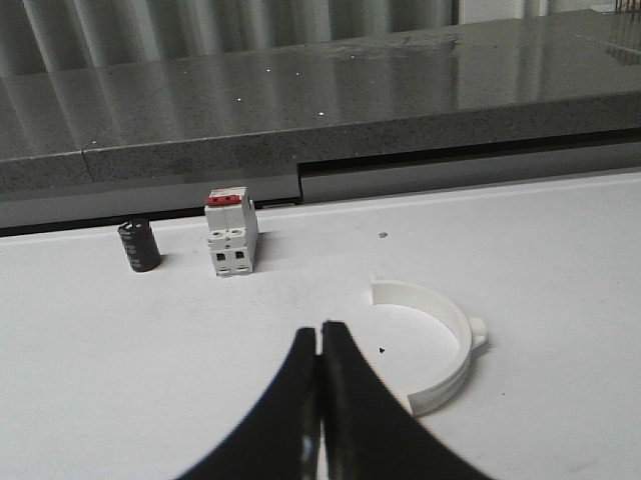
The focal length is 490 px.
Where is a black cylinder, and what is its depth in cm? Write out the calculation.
Pixel: (136, 235)
Endpoints: (131, 220), (149, 269)
Apparent size = √((149 - 131)² + (269 - 220)²) = 52 px
Physical size ≈ 5.2 cm
Distance = focal length × physical size / apparent size = 490 × 5.2 / 52 = 49.0 cm
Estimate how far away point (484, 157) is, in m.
0.56
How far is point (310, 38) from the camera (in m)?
1.00
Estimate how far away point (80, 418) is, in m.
0.34
